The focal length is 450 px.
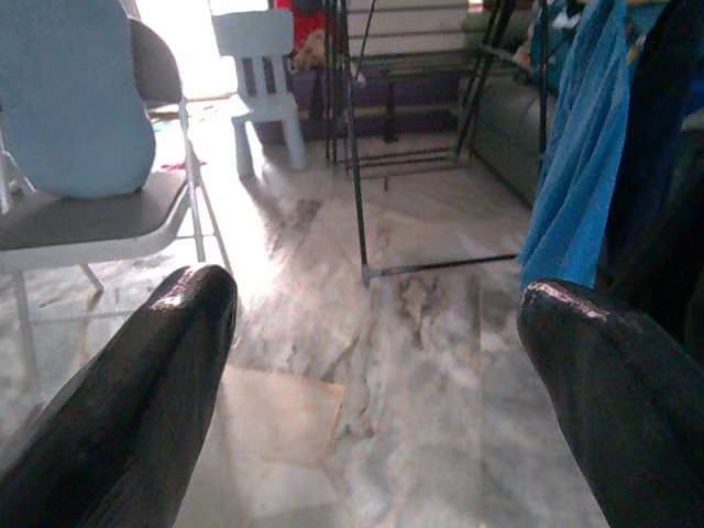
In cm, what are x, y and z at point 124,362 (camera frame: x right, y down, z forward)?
(-3.3, 1.4, 6.4)

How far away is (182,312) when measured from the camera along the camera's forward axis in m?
0.076

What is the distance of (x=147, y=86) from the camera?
0.954 m

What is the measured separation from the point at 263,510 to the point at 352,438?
214 millimetres

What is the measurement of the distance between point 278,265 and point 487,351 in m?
0.682

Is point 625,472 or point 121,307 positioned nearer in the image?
point 625,472

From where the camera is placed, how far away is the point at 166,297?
8.0cm

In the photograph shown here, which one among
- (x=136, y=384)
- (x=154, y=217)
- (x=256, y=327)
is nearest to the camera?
(x=136, y=384)

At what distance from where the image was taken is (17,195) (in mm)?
1135

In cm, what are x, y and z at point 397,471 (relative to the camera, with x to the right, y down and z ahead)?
(8.5, 40.1, 84.9)

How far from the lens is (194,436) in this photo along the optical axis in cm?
7.5

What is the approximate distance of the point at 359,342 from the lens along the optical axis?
1.124m

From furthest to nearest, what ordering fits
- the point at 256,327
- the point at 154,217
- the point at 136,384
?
the point at 256,327 > the point at 154,217 > the point at 136,384

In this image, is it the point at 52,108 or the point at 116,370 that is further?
the point at 52,108

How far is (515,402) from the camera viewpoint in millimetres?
966

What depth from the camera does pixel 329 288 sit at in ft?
4.259

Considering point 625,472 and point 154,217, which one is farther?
point 154,217

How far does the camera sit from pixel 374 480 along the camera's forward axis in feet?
2.748

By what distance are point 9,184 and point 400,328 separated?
3.168ft

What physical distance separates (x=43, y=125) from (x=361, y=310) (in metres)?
0.835

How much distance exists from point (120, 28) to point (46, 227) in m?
0.427

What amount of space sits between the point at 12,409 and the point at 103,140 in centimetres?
63.9

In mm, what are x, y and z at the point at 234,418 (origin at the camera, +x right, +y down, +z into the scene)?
(-258, 336, 955)
